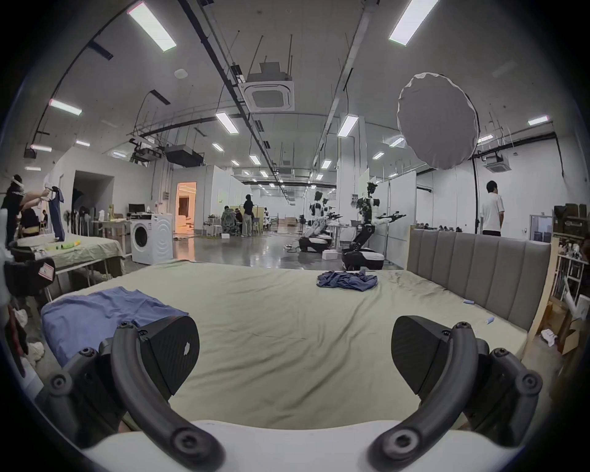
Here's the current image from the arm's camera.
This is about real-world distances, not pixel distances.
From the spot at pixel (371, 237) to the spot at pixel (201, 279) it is 429 centimeters.
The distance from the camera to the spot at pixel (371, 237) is 433 centimeters.
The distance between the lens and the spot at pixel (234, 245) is 495 centimeters.
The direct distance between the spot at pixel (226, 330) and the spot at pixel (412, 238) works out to 140 centimeters.
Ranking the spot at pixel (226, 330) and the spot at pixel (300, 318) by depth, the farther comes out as the spot at pixel (300, 318).
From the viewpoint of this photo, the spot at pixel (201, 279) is 89 centimeters away.
